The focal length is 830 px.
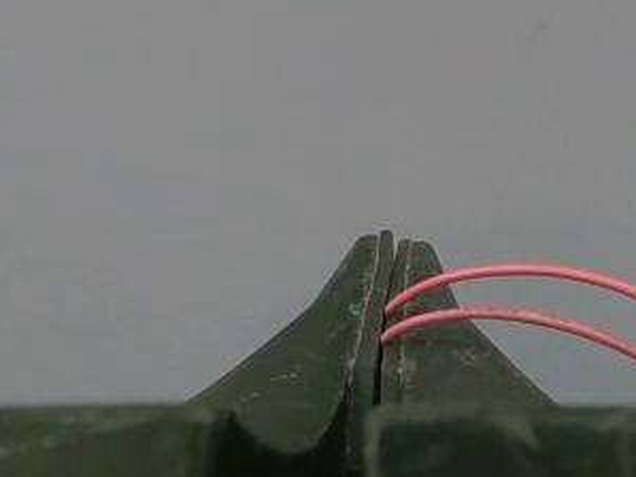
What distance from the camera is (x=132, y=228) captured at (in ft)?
1.830

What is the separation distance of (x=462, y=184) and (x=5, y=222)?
291mm

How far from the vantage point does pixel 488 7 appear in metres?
0.468

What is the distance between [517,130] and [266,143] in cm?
16.0

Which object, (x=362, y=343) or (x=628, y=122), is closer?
(x=362, y=343)

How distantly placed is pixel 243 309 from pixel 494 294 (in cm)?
17.9

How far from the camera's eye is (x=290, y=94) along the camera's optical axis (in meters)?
0.501

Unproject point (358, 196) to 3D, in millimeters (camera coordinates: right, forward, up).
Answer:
(27, 552, 28)

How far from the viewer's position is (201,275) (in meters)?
0.584

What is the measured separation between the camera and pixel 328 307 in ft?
0.352

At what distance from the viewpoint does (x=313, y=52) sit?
0.483 m

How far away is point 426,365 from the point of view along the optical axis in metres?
0.089

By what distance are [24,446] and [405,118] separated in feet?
1.615

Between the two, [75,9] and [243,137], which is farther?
[243,137]

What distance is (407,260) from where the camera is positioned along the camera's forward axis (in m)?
0.131

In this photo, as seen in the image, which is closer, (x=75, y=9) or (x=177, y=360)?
(x=75, y=9)

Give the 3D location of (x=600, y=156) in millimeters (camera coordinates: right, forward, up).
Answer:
(190, 540, 54)
